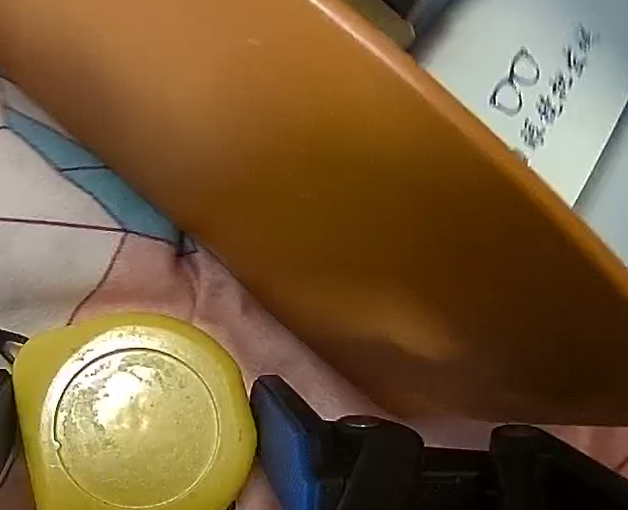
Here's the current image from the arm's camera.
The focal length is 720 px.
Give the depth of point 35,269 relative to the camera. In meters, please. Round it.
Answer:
0.16 m.
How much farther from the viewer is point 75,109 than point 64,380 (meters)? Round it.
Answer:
0.04 m.
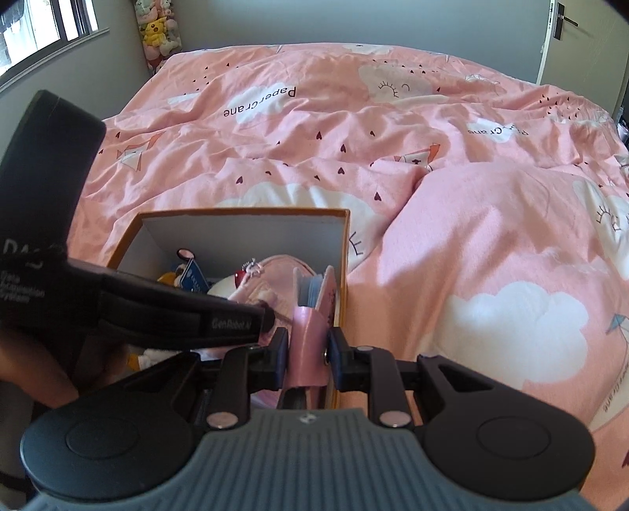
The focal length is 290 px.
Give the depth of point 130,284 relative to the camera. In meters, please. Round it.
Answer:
0.08 m.
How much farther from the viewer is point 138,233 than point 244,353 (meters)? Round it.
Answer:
0.18 m.
